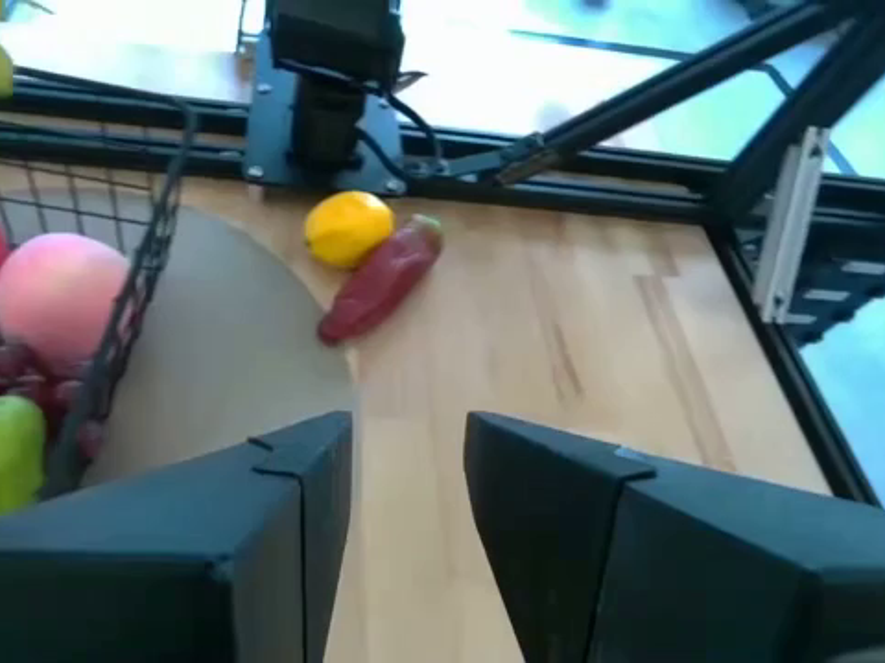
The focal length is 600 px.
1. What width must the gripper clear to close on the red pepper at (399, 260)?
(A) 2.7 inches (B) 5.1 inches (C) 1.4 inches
C
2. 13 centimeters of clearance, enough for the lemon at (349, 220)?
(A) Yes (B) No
A
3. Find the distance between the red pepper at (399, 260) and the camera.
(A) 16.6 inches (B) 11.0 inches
A
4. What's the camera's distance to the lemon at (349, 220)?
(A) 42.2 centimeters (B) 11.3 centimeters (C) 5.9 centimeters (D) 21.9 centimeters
A
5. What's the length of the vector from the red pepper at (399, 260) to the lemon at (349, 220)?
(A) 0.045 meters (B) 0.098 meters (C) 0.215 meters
A
